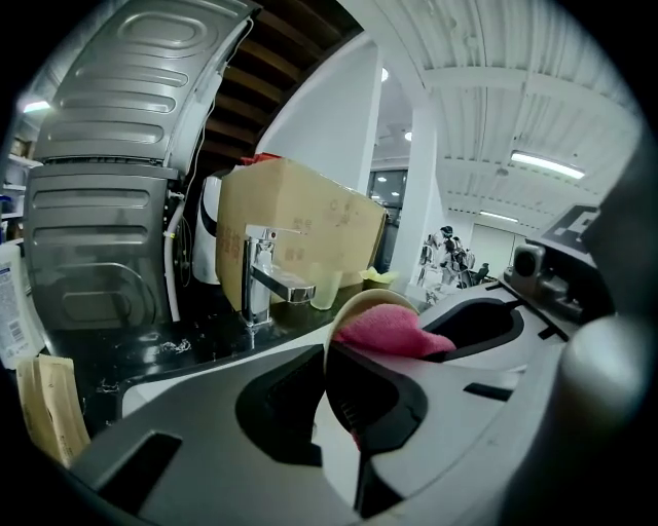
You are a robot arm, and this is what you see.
Quick one: depth of the chrome tap seen at x=264, y=280 in mm? -> approx. 192mm
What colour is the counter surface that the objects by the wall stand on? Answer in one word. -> Black
What distance is the spot at x=455, y=153 from the camera at in mm? -> approx. 1840mm
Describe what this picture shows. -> A fisheye view from a gripper shows a pink cloth in a cup-like container, near a chrome tap on a shiny black counter, with a large cardboard box and a bright room behind.
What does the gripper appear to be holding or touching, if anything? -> It appears to be at a cup-like container with a pink cloth in it.
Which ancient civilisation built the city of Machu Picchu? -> The Inca
